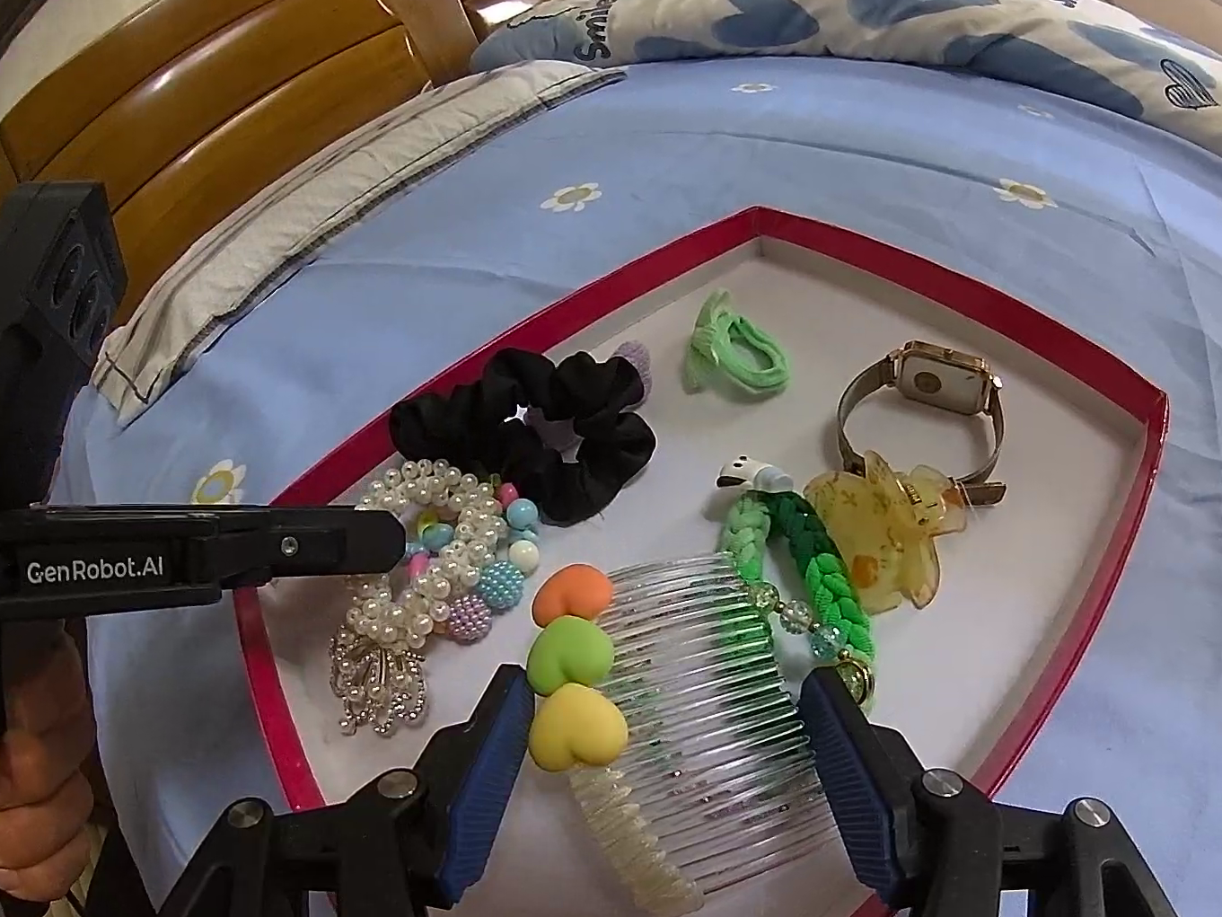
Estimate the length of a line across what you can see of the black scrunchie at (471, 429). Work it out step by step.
Physical size ≈ 4.4 cm
Opposite edges: (519, 493), (525, 351)
Size in pixels = sqrt((525 - 519)^2 + (493 - 351)^2) = 142 px
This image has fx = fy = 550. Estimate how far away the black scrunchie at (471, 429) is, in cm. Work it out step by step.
Distance = focal length * physical size / size in pixels = 550 * 4.4 / 142 = 17.0 cm
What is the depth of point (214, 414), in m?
0.277
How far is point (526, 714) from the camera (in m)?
0.106
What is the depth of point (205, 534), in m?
0.088
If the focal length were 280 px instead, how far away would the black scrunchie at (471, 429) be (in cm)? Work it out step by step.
Distance = focal length * physical size / size in pixels = 280 * 4.4 / 142 = 8.7 cm
